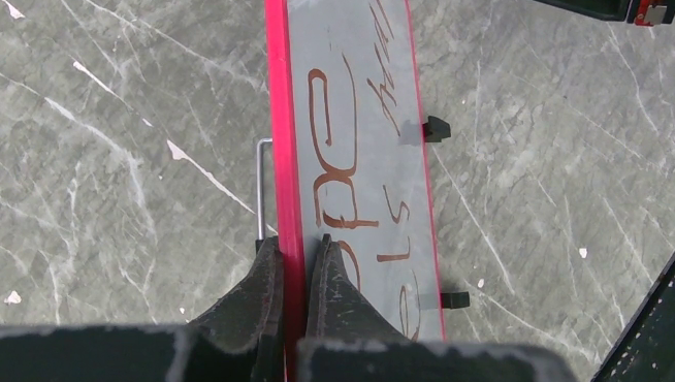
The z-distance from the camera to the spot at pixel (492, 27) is 18 in.
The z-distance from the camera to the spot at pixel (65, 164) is 15 in.
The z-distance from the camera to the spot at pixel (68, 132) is 15 in.
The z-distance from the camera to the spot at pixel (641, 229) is 17 in.
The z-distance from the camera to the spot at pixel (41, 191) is 15 in.
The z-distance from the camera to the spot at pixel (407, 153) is 13 in.
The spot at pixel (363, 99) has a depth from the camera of 9 in.
